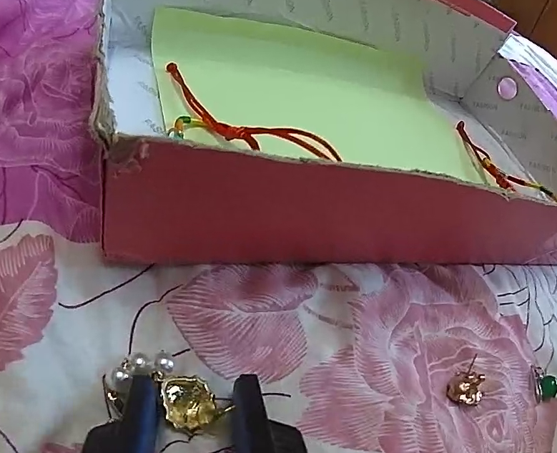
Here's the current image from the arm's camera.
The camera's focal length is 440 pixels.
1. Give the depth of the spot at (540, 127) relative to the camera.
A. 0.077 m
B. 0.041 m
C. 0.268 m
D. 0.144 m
C
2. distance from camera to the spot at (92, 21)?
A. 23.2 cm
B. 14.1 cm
A
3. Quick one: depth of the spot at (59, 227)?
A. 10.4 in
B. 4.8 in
B
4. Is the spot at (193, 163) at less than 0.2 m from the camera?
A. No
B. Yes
B
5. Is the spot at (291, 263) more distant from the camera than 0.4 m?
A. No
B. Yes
A
